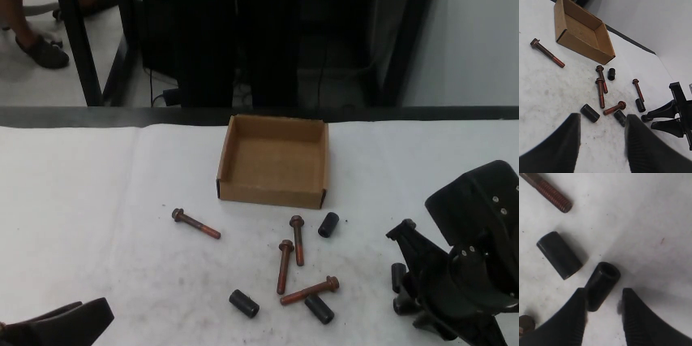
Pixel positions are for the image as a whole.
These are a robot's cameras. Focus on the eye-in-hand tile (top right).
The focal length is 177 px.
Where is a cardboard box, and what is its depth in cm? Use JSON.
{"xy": [583, 33], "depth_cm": 50.3}
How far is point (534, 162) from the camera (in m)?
0.06
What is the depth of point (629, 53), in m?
0.67
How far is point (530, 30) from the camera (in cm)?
35.8
